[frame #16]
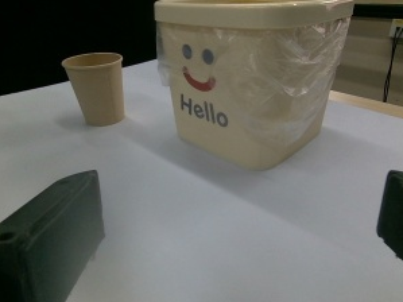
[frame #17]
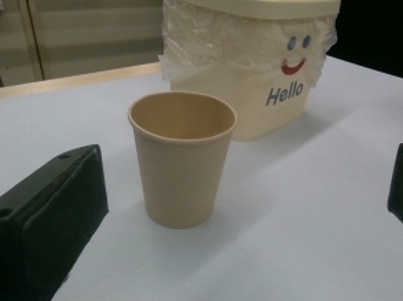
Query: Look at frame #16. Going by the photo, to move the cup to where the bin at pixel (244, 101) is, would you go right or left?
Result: Right.
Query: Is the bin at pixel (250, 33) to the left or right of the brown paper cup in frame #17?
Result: Right.
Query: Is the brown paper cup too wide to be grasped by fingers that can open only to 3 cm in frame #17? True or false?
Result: True.
